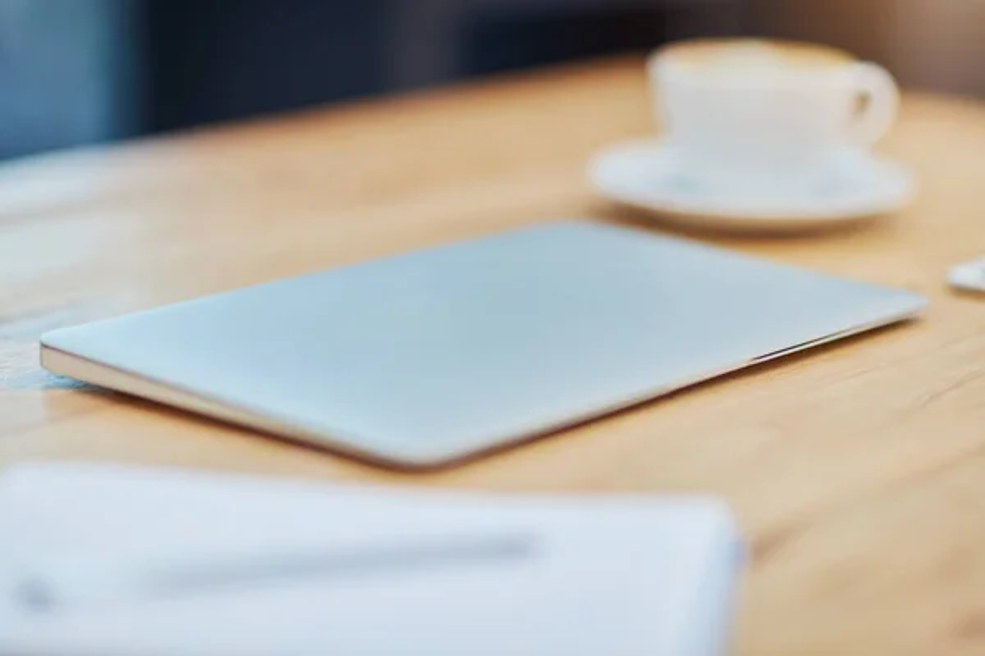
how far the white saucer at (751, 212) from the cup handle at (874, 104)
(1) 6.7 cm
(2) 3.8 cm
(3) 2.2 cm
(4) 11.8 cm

(4) 11.8 cm

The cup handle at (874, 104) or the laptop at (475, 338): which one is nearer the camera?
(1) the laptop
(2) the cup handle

(1) the laptop

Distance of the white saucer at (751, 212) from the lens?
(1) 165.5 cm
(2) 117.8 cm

(2) 117.8 cm

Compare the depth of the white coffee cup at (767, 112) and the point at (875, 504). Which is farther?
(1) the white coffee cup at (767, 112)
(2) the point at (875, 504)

(1) the white coffee cup at (767, 112)

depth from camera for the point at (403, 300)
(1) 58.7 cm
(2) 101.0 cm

(2) 101.0 cm

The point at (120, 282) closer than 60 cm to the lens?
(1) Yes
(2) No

(2) No

